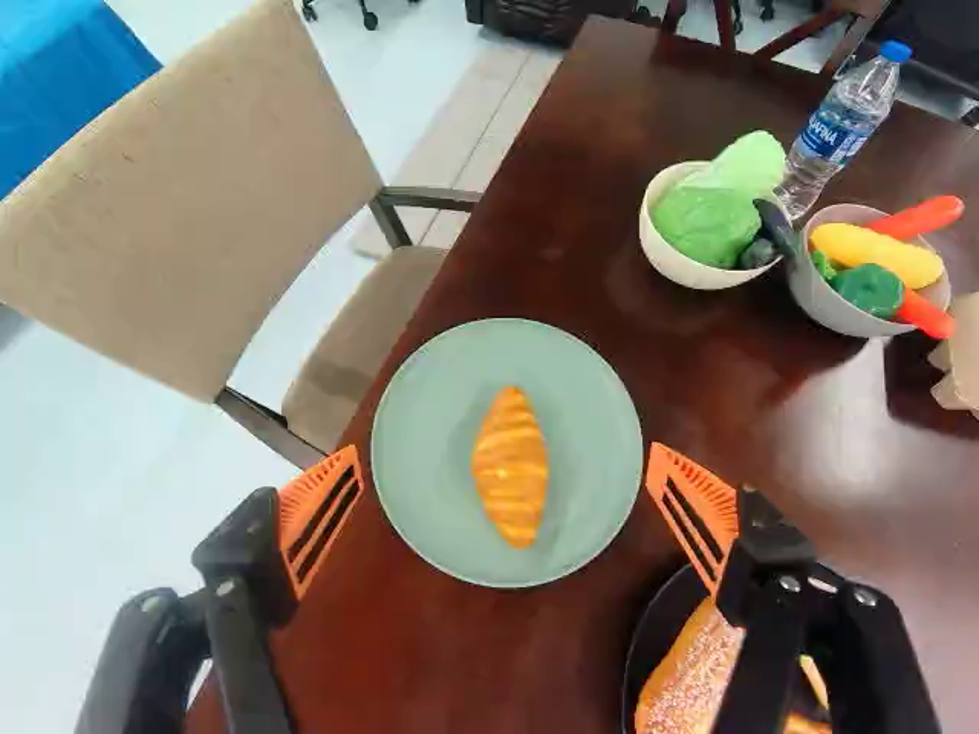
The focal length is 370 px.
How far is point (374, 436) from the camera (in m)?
0.349
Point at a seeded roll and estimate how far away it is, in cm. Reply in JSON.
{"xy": [690, 672], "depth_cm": 25.1}
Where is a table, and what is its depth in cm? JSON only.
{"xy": [606, 184], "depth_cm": 52.1}
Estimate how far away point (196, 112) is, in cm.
42.2
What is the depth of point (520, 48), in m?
2.005
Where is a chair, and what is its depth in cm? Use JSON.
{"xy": [169, 231], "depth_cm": 43.9}
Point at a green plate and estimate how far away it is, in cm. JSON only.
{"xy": [419, 511], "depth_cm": 33.3}
